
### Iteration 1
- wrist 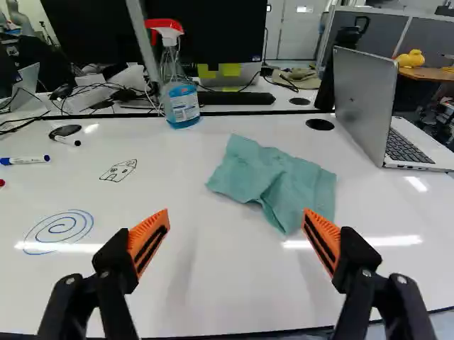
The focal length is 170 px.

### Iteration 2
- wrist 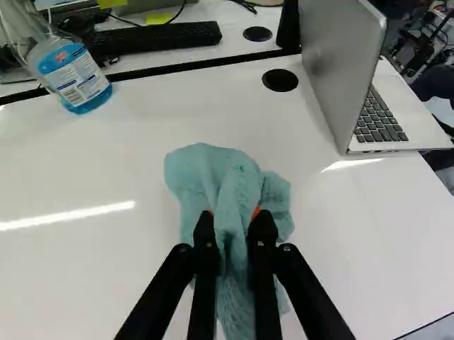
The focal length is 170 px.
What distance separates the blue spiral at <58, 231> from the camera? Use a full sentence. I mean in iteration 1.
Measured from the camera, the blue spiral at <58, 231> is 10 inches away.
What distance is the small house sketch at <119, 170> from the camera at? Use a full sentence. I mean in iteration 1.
From where the picture was taken, the small house sketch at <119, 170> is about 15 inches away.
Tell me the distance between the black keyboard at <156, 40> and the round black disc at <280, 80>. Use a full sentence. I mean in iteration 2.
As the crow flies, the black keyboard at <156, 40> to the round black disc at <280, 80> is 14 inches.
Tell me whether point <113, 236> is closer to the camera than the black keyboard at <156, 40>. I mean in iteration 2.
yes
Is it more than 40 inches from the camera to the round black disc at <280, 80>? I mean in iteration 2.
no
